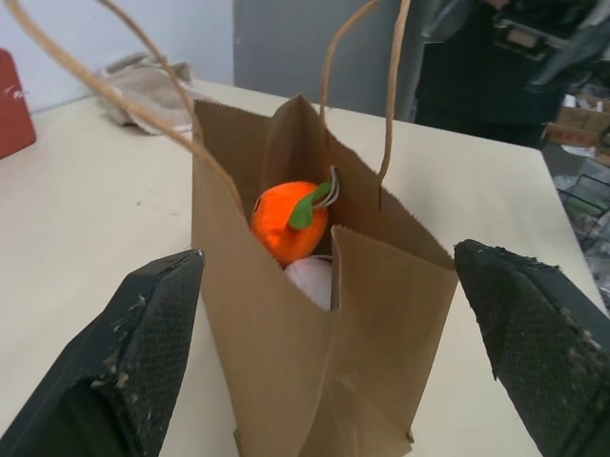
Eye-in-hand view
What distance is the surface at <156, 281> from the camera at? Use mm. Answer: Approximately 73 millimetres.
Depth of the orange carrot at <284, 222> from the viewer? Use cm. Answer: About 25.3 centimetres from the camera.
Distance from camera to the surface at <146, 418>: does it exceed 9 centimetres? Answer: No
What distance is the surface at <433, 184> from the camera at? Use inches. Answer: 21.0 inches.
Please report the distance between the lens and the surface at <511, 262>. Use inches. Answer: Looks like 3.1 inches.
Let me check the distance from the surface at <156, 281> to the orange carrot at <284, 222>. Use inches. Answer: About 7.1 inches.
